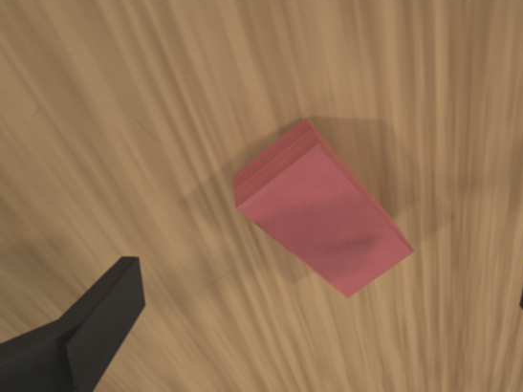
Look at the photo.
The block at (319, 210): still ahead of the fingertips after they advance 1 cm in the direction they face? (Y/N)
Y.
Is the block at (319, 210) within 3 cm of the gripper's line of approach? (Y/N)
Y.
